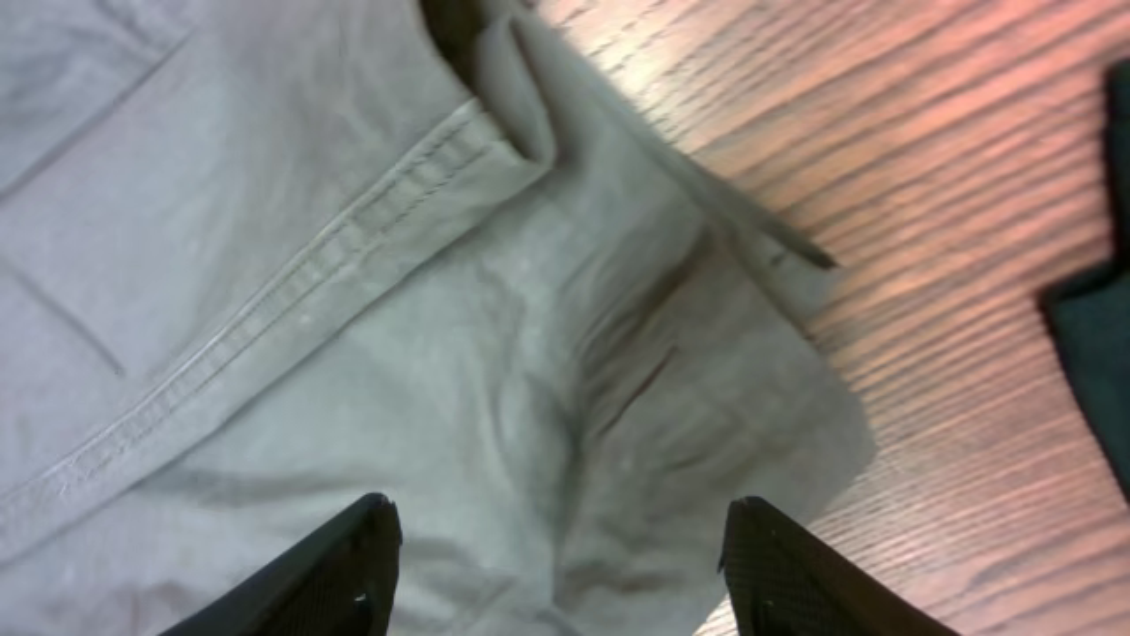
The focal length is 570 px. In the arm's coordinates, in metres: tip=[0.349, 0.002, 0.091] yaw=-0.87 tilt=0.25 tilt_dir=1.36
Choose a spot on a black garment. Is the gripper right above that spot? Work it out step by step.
Black garment: pixel (1088, 299)
Spot straight below the gripper: (607, 353)
Gap right in the picture ≈ 0.132 m
Gap up in the picture ≈ 0.025 m
Picture right, in the arm's axes = (cos(yaw), sin(yaw)) = (cos(-0.87), sin(-0.87)) = (0.645, -0.764)
Picture up, in the arm's axes = (-sin(yaw), cos(yaw)) = (0.764, 0.645)
Move = gap right × picture right + gap up × picture up = 0.132 × (0.645, -0.764) + 0.025 × (0.764, 0.645) = (0.104, -0.085) m
New position = tip + move = (0.349, 0.002) + (0.104, -0.085) = (0.453, -0.083) m
Length of the move = √(0.104² + (-0.085)²) = 0.134 m
Lined up (within 0.02 m)? 0.134 ≥ 0.02, so no
